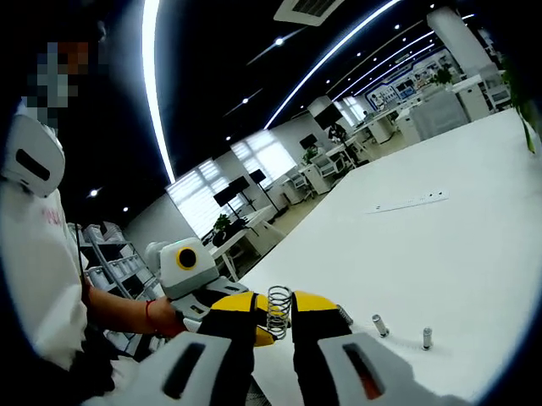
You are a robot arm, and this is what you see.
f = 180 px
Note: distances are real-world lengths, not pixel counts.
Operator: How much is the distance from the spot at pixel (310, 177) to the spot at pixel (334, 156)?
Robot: Around 2.5 feet
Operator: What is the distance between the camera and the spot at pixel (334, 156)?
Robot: Around 12.4 feet
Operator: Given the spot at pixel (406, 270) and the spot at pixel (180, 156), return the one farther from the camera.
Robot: The spot at pixel (180, 156)
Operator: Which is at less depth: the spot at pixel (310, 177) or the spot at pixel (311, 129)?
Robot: The spot at pixel (310, 177)
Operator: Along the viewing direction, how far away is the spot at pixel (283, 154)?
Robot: Around 18.9 feet
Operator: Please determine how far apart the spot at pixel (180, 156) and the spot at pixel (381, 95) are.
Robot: Around 24.8 feet
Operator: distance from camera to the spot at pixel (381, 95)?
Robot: Around 16.8 feet
